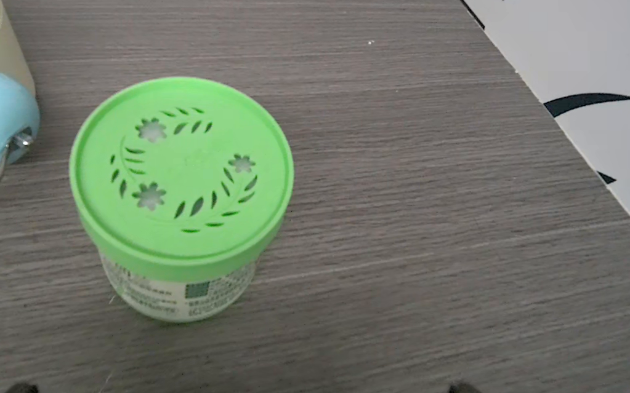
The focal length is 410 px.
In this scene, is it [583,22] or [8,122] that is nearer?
[8,122]

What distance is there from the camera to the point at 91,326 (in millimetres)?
138

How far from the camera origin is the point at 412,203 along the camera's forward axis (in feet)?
0.695

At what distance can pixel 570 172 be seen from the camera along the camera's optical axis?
260mm

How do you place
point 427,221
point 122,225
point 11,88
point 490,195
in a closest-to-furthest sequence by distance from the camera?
point 122,225 < point 11,88 < point 427,221 < point 490,195

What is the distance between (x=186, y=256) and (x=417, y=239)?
0.121 meters

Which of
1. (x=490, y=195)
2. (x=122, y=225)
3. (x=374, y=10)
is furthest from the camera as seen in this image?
(x=374, y=10)

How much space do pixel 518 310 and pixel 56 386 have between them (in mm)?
181

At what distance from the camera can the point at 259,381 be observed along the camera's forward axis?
14.5cm

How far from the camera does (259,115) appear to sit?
138mm

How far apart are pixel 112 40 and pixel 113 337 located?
0.157 metres

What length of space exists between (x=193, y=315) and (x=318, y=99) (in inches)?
5.52

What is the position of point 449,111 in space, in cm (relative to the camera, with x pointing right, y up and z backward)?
(7.9, 4.9, -26.3)

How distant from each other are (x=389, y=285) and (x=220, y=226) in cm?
9.1

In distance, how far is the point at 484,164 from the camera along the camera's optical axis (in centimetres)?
24.3

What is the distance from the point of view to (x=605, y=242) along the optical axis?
23.3 centimetres

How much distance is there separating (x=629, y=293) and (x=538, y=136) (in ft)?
0.307

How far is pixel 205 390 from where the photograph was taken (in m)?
0.139

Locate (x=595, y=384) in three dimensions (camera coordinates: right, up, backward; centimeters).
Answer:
(10.7, -6.7, -18.5)

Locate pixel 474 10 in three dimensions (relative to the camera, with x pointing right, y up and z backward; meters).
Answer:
(0.140, 0.158, -0.389)

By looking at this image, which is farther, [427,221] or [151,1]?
[151,1]

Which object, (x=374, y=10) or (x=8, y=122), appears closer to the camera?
(x=8, y=122)

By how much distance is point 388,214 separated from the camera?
203 millimetres
